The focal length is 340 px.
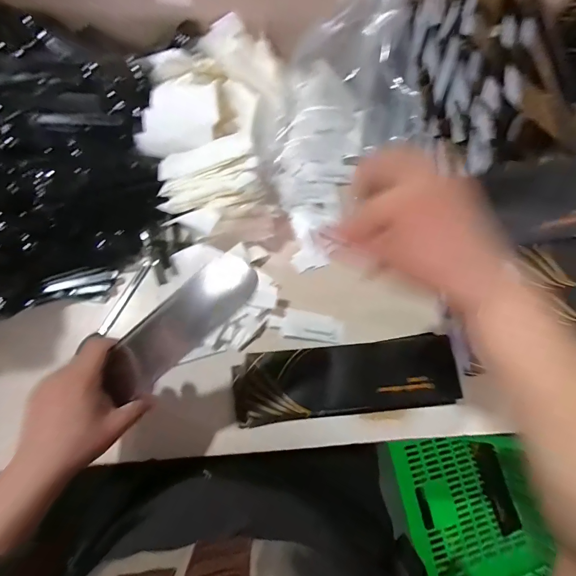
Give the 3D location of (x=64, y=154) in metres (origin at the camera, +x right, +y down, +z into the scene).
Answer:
(-0.292, -0.174, 0.449)

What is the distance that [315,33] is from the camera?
1.709 ft

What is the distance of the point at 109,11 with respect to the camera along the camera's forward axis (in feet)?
1.907

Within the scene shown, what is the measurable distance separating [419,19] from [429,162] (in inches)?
8.42

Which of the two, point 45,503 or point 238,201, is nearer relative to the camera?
point 45,503

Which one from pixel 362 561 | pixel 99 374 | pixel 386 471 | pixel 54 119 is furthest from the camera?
pixel 386 471

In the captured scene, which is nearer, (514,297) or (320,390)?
(514,297)

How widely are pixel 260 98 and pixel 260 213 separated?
171mm

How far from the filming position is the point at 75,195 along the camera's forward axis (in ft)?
1.451

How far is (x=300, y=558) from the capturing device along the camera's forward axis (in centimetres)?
25.2

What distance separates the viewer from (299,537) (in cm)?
39.4

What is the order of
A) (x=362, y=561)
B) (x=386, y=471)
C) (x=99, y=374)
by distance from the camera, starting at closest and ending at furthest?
1. (x=99, y=374)
2. (x=362, y=561)
3. (x=386, y=471)

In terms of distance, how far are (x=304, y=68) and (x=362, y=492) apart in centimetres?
62.0

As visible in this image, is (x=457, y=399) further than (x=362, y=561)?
Yes

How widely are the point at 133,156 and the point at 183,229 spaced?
5.06 inches

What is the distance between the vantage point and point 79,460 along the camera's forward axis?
1.012 feet

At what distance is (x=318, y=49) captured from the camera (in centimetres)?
53.0

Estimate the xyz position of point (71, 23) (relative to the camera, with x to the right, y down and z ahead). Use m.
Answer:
(-0.351, -0.430, 0.558)

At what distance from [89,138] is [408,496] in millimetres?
1051

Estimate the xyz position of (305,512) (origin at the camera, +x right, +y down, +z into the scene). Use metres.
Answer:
(0.020, 0.267, 0.408)

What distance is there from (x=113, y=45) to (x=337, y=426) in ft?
2.212

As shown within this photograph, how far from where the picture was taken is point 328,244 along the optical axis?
0.530m

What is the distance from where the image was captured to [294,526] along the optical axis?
0.399 m
